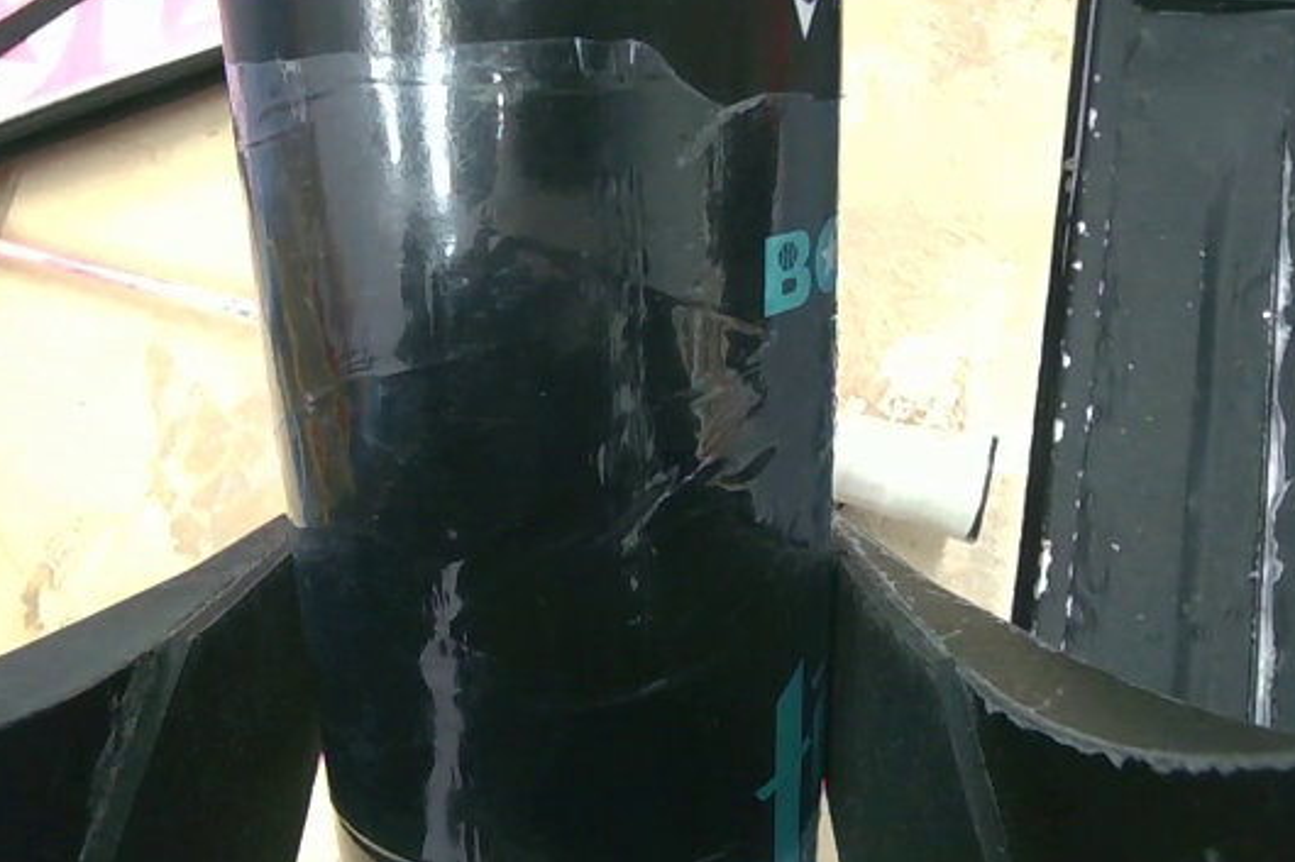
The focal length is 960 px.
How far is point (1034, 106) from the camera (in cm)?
34.1
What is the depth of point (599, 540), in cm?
8.8
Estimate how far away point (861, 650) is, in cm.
10.9
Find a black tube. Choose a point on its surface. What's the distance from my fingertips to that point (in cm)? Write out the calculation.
Where the fingertips would meet: pixel (576, 522), depth: about 14.8 cm
Black tube: pixel (533, 20), depth: about 7.5 cm
Forward = object depth - fingertip depth = 7.5 - 14.8 = -7.3 cm
Right of the fingertips: about 0.1 cm
Down from the fingertips: about -5.2 cm
Straight-line distance = sqrt(forward^2 + right^2 + down^2) = sqrt((-7.3)^2 + 0.1^2 + (-5.2)^2) = 9.0 cm
